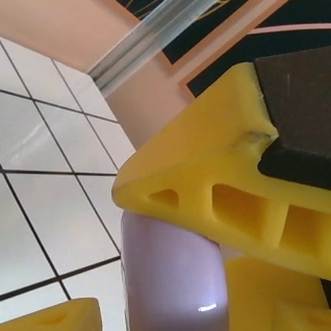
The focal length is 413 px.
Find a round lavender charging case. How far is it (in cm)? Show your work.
Position in the image: (174, 311)
Endpoints: (125, 311), (227, 304)
Apparent size = √((227 − 125)² + (311 − 304)²) = 102 px
Real size ≈ 2.0 cm
Distance = focal length × real size ÷ apparent size = 413 × 2.0 ÷ 102 = 8.1 cm
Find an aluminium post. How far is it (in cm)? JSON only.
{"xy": [194, 0], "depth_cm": 65.9}
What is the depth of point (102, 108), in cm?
61.1
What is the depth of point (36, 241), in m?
0.321
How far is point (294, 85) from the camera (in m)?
0.078
